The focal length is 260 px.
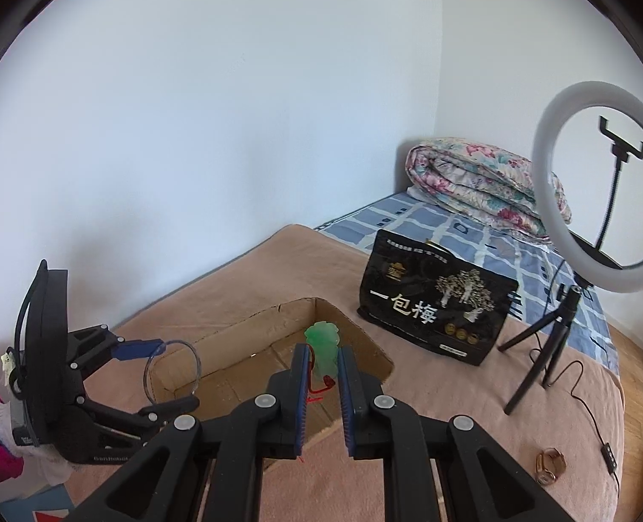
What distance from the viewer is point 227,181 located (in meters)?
0.483

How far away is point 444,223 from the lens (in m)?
0.872

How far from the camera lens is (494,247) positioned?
2.477 feet

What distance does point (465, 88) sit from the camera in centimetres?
105.3

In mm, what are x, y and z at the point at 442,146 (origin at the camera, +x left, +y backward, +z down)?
(-477, -893, -464)

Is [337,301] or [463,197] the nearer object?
[337,301]

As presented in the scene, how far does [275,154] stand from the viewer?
0.548 m

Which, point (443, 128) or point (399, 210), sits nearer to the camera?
point (399, 210)

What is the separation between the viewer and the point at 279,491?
193 millimetres

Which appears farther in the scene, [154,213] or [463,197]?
[463,197]

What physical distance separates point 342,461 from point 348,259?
0.419 meters

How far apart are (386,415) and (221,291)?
1.484 feet

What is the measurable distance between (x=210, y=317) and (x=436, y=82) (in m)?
1.534

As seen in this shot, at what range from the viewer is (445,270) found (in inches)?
13.76

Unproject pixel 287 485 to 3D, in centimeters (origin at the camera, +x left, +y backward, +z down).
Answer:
(3.7, -20.0, 23.8)

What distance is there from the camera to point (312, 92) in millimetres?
544

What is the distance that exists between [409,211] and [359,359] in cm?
74.4

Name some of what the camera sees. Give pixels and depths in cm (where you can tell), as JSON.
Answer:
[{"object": "box", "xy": [232, 340], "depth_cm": 32.2}, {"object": "green jade pendant", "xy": [323, 342], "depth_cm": 12.1}, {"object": "bangle", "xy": [194, 362]}]
